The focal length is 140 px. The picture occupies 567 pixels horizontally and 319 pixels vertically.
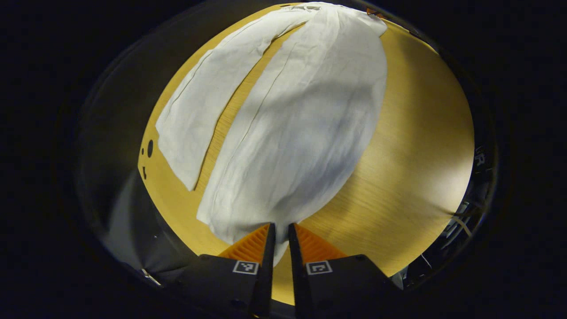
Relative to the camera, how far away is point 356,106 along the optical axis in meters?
0.113

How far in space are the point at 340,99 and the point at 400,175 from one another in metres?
0.107

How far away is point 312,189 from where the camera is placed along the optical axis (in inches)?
4.96

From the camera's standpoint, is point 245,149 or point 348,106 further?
point 245,149

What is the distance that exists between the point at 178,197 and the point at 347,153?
0.257 metres

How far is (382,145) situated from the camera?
0.381ft

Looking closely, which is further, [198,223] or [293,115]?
[198,223]

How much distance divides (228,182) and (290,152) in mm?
79

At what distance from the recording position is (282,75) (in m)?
0.138

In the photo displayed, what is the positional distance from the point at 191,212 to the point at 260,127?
178mm

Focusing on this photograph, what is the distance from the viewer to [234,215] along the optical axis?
0.463ft

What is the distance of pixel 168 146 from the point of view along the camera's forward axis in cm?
20.1

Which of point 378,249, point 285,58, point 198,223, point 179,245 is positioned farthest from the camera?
point 179,245

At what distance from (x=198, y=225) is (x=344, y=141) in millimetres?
230

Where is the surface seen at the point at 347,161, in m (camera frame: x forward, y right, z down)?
(0.122, 0.059, -0.001)

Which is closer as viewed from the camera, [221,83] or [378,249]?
[378,249]

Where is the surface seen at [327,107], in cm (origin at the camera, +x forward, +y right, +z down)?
(11.9, 4.1, -5.8)

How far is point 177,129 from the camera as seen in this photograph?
0.194m

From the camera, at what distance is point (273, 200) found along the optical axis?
131mm

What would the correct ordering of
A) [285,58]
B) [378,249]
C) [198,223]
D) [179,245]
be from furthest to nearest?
[179,245] > [198,223] > [285,58] > [378,249]

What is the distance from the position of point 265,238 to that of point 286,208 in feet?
0.131

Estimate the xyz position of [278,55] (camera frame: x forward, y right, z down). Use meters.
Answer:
(0.143, -0.007, -0.171)

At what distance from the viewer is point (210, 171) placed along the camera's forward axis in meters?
0.163
